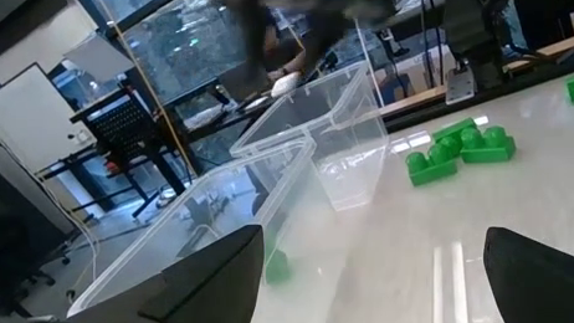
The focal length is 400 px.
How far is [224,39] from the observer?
3731mm

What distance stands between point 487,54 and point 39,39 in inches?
177.16

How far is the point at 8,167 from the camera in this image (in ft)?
13.44

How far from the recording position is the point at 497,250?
0.09 metres

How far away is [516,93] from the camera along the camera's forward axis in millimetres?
621

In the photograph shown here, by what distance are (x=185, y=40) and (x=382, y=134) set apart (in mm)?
3470

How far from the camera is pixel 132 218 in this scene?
165.83 inches

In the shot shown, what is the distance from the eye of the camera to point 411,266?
0.41 m

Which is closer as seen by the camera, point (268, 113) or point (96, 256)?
point (268, 113)

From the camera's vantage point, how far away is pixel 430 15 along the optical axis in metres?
0.95

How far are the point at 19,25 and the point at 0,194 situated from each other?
160.7 cm

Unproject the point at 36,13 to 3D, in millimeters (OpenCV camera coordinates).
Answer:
(-2317, -1380, 4037)

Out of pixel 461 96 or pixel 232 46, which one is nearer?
pixel 461 96

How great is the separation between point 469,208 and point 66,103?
13.319ft

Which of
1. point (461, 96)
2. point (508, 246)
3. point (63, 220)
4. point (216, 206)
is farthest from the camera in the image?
point (63, 220)

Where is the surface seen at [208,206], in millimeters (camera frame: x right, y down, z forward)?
(-102, 60, 539)

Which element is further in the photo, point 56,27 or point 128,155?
point 56,27

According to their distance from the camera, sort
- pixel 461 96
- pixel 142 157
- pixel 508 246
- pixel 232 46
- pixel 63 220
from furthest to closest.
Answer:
pixel 63 220
pixel 232 46
pixel 142 157
pixel 461 96
pixel 508 246

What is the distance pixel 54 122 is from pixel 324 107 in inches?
152.30

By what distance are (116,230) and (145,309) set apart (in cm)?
440.7

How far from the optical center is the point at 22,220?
3.94m

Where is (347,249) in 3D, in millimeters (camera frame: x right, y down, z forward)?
(76, 109, 493)

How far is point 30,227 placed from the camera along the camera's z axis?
3.97 metres
